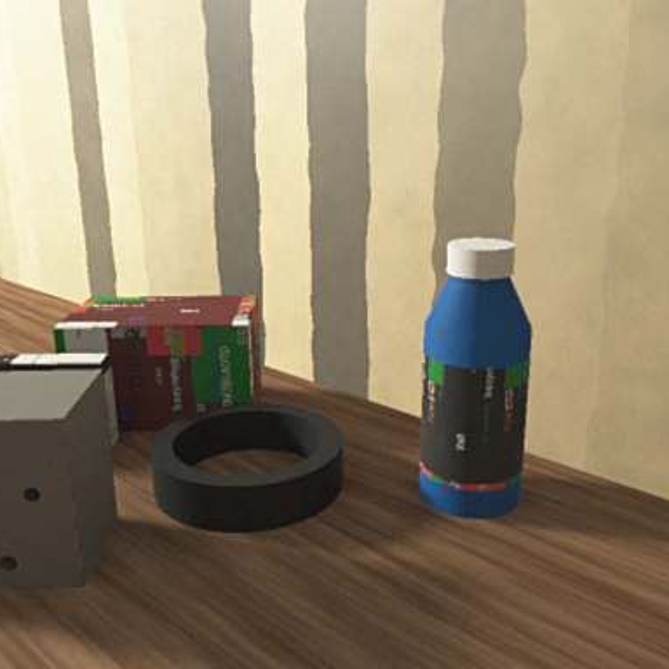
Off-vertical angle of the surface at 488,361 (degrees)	0°
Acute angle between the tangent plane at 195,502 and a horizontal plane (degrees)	90°
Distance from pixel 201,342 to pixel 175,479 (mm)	109 mm
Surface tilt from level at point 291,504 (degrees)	90°
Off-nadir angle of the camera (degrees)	73°
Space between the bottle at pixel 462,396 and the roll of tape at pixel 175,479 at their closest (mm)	39 mm
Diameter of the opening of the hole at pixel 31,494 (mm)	6 mm
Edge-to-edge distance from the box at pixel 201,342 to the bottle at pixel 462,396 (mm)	116 mm
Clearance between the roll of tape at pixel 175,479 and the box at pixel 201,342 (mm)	17 mm
